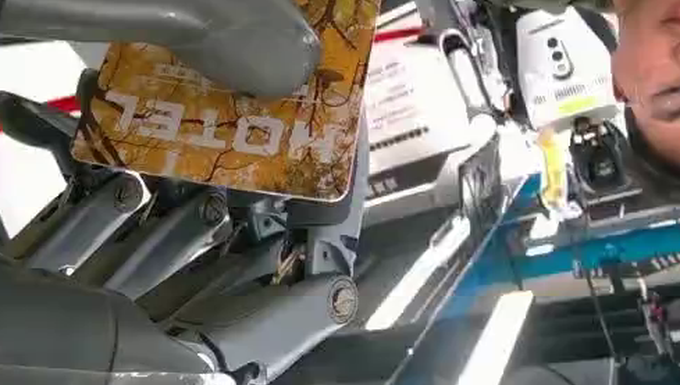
The distance separating the surface at x=365, y=339 and the surface at x=625, y=350 is roughly 2.3 m.
The distance separating the surface at x=46, y=60 and the surface at x=39, y=178 is roughly 0.8 m.
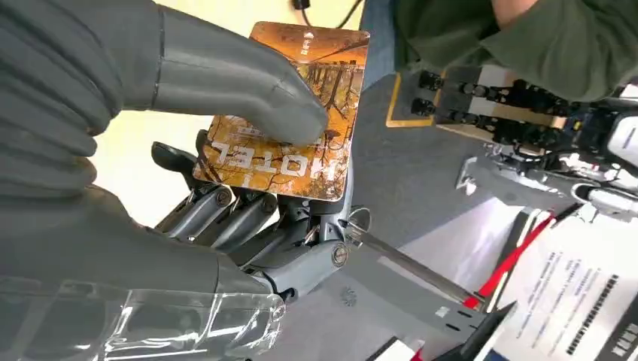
The distance separating the surface at x=541, y=119 and the surface at x=414, y=122 is roughly 0.8 m.
The distance separating the surface at x=135, y=131 and the surface at x=427, y=169 is roughly 2.6 m.
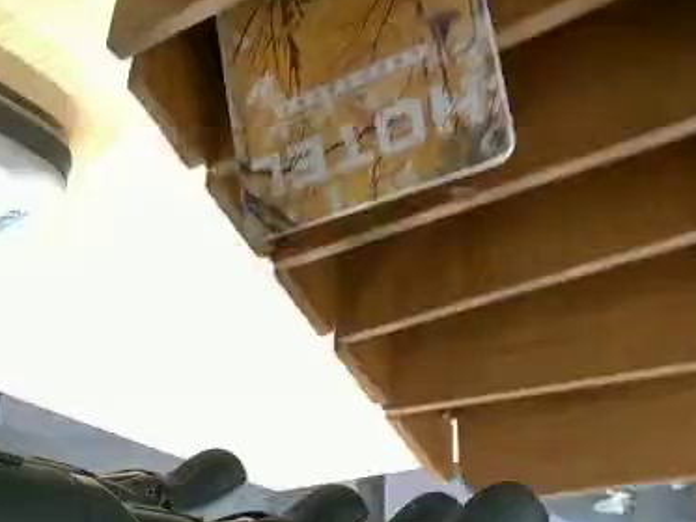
The distance separating the surface at x=644, y=36 and the surface at x=598, y=407 is roughly 0.1 m.
The distance separating the card @ x=364, y=60 and the surface at x=161, y=407 is roughly 0.4 m.
